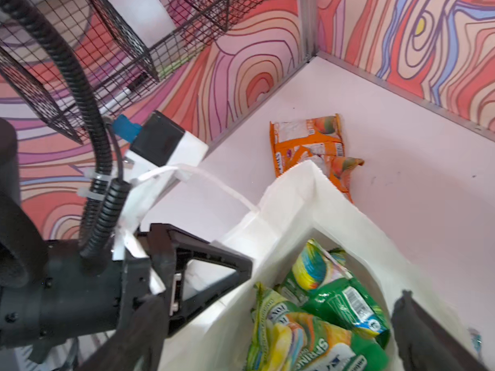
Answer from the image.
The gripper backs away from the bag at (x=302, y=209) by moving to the left.
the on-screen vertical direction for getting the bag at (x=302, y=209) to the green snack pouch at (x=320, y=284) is down
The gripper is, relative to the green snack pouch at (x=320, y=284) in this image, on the left.
